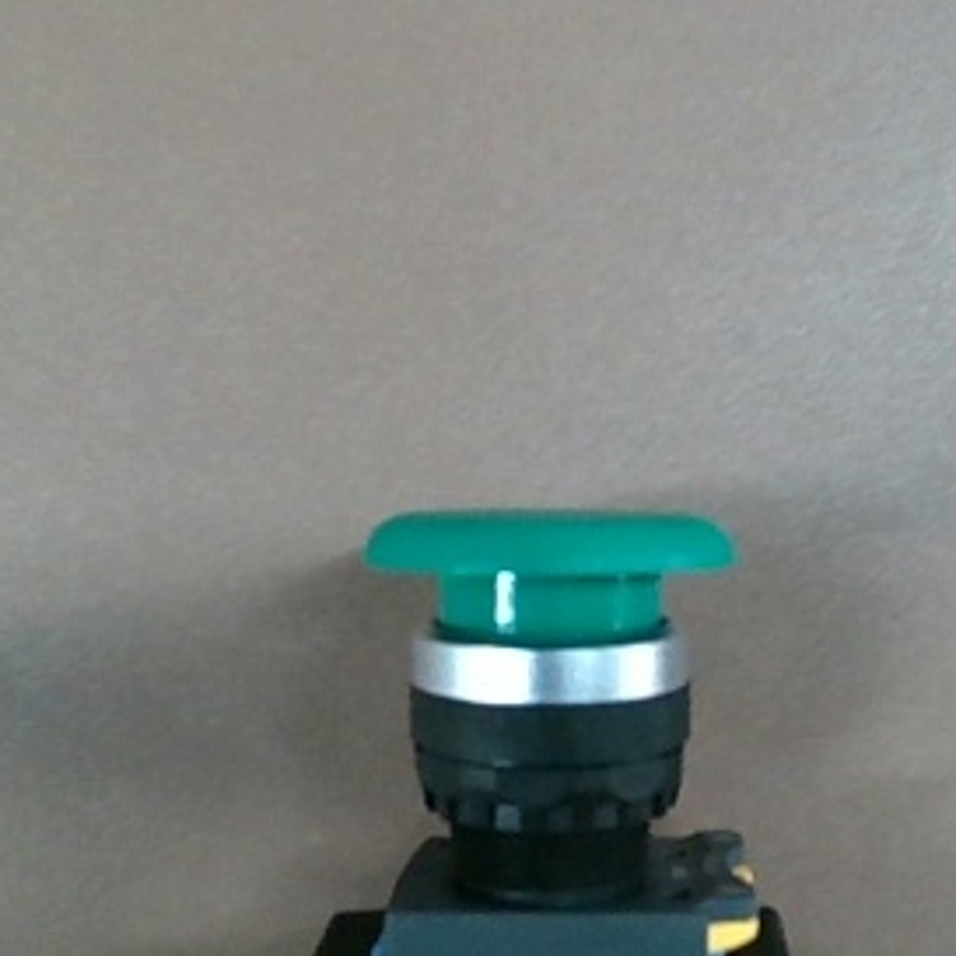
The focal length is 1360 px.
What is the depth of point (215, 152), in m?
0.18
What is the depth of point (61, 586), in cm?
17.8
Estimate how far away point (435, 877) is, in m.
0.14
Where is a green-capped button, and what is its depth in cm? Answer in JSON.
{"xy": [530, 579], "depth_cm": 13.0}
